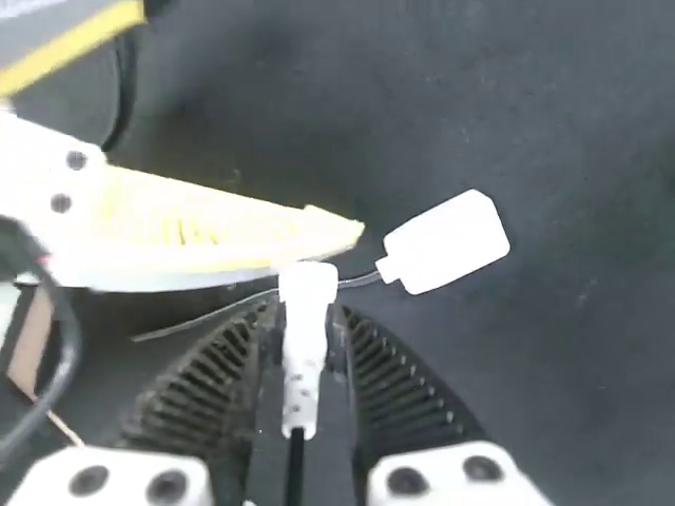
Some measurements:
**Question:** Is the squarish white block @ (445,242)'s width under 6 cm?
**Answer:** yes

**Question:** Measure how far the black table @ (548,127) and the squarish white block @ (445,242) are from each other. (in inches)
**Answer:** about 2.7 in

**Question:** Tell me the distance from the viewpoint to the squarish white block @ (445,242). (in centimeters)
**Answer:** about 21.2 cm

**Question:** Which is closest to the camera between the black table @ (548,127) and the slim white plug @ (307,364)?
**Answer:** the slim white plug

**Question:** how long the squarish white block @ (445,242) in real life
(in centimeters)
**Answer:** about 5.9 cm

